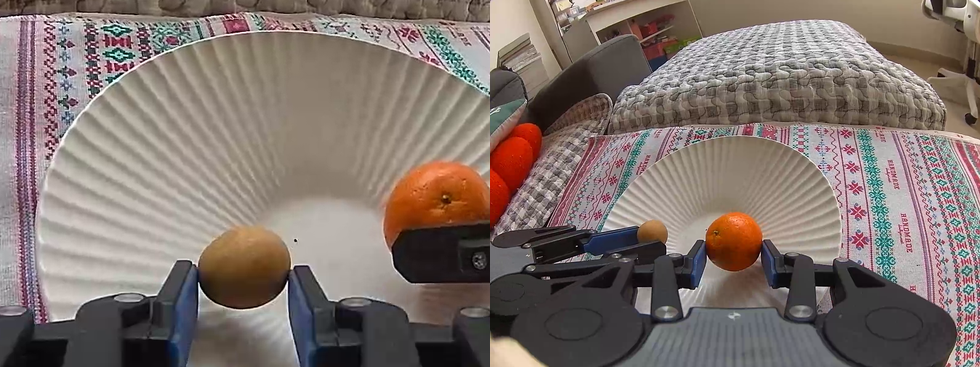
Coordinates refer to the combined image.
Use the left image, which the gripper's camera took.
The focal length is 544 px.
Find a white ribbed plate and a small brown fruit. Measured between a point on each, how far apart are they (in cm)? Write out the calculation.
White ribbed plate: pixel (302, 106), depth ≈ 24.3 cm
Small brown fruit: pixel (244, 266), depth ≈ 15.0 cm
Difference in the image plane ≈ 5.9 cm
Depth difference = 24.3 − 15.0 = 9.3 cm
Straight-line distance = √(difference in the image plane² + depth difference²) = √(5.9² + 9.3²) = 11.0 cm
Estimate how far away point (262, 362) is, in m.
0.163
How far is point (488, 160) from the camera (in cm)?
22.5
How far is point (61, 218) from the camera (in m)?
0.164
